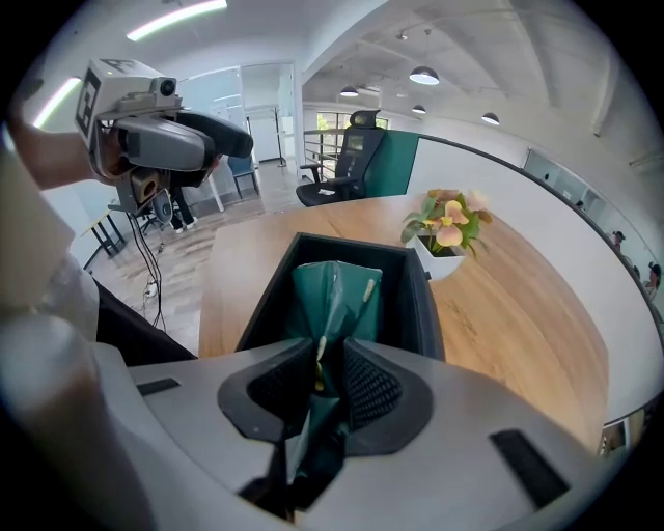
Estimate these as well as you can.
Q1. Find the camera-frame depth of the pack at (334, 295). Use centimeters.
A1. approx. 12.3cm

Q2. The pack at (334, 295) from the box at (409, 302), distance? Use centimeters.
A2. approx. 6.3cm

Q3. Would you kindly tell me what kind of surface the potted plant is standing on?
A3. The potted plant is standing on a wooden tabletop.

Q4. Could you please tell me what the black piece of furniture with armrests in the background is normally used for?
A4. It is normally used for sitting on, such as while working at a desk.

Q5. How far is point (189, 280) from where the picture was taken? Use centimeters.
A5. approx. 116.7cm

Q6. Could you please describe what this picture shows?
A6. A gripper holds a crumpled green packet over a dark open container on a wooden table, with a potted flower beside it and an office-like room behind.

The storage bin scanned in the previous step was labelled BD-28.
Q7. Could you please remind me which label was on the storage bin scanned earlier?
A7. The storage bin scanned earlier was labelled BD-28.

